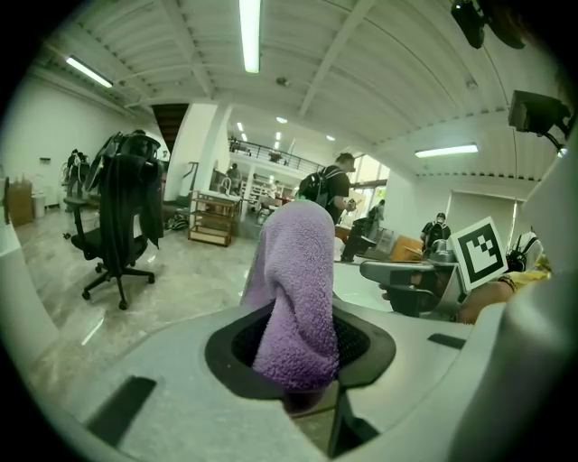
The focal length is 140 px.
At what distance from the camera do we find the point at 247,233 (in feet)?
9.020

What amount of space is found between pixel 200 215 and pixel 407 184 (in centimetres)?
554.8

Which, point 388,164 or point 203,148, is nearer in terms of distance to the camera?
point 203,148

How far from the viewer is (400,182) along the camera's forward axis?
3.767m

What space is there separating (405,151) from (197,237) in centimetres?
461.3

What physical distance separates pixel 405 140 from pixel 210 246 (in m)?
3.965

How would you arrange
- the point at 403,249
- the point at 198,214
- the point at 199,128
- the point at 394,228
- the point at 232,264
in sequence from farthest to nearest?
the point at 394,228
the point at 403,249
the point at 199,128
the point at 198,214
the point at 232,264

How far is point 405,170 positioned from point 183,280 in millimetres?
5160

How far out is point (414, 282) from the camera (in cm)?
12.9

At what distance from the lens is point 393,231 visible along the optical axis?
381.7 centimetres

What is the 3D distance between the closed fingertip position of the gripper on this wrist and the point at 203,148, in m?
3.044

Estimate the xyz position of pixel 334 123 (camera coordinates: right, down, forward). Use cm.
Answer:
(86.6, -234.9, 243.2)

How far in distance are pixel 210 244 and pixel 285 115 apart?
2.798 metres

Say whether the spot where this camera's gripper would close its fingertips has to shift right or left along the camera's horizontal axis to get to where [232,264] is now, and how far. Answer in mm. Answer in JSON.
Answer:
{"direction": "left", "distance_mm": 808}

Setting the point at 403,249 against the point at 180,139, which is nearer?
the point at 180,139

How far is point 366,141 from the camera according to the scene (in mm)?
2654

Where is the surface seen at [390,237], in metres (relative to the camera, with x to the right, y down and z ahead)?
(3.009, 0.190, 3.773)

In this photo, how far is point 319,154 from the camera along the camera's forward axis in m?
4.868

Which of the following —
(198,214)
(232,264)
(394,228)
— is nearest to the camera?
(232,264)

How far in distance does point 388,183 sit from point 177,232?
20.156 feet

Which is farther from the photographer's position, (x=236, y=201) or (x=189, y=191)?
(x=189, y=191)

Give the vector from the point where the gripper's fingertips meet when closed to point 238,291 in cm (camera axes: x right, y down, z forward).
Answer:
(-55.7, 53.5, 112.7)

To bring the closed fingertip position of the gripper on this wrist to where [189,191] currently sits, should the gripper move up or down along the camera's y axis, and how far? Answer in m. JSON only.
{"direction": "up", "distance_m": 0.944}

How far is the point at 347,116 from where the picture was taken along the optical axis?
2.087m

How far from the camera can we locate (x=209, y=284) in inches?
46.33

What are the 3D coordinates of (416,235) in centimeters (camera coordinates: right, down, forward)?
(350.6, 9.6, 315.2)

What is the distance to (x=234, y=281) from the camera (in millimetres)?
1361
